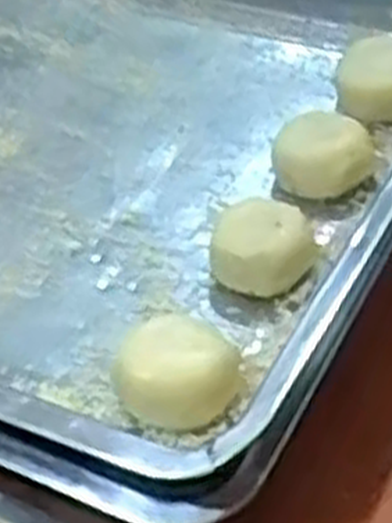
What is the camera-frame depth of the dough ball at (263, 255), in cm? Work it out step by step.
Opposite edges: (208, 249), (317, 249)
Real size parallel to the image plane ~ 5.4 cm
Size in pixels = 317 - 208 = 109 px
Focal length ~ 1100 px
Distance from the camera = focal length * real size / size in pixels = 1100 * 5.4 / 109 = 54.5 cm
